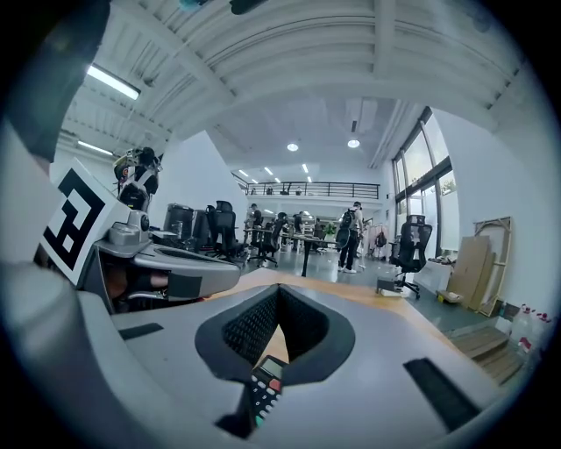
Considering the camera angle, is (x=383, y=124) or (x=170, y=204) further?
(x=383, y=124)

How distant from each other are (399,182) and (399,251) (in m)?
4.14

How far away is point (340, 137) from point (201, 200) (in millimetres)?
5707

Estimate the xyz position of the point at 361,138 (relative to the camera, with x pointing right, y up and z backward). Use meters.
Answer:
(3.294, 3.406, -4.450)

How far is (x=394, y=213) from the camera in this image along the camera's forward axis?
4.23 meters

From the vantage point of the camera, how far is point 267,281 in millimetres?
791

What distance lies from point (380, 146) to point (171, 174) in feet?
22.20

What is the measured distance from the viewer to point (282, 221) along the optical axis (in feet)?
9.11

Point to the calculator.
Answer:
[260,395]

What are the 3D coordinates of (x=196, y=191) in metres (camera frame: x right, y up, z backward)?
(-2.197, 0.743, -3.022)

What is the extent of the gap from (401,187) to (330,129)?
356.0cm

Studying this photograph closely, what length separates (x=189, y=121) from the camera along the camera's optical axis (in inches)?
67.43

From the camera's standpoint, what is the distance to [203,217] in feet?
10.14

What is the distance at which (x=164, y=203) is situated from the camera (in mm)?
2163

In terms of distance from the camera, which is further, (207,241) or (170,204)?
(207,241)

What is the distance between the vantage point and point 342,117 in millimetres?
3785

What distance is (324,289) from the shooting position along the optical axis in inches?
29.15
